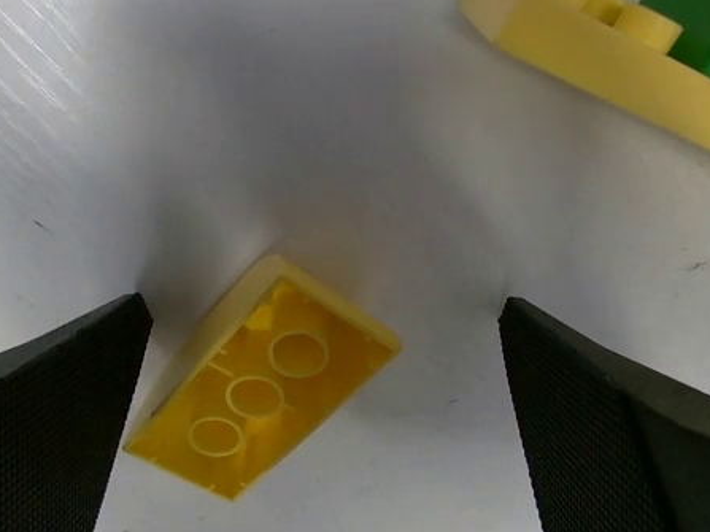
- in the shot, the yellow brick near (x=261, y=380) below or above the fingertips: below
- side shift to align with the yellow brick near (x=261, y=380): left by 0.012 m
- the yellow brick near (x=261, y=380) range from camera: 0.132 m
